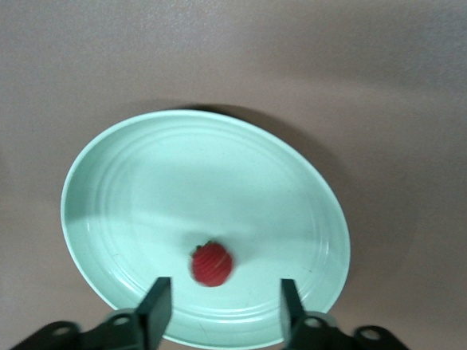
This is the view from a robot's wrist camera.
Is moving up or moving down in the wrist cam view what aims the gripper at the pale mint-green plate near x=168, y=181?
A) down
B) up
Answer: B)
How far must the end effector move forward until its tips are level with the pale mint-green plate?
A) 8.1 centimeters
B) 3.7 centimeters
C) 12.1 centimeters
D) 5.5 centimeters
Answer: D)
Is the gap between the fingertips and the red strawberry smaller than 9 centimeters?
A) No
B) Yes
Answer: B)
Whether the pale mint-green plate is to the gripper's right.
A) No
B) Yes
Answer: A)
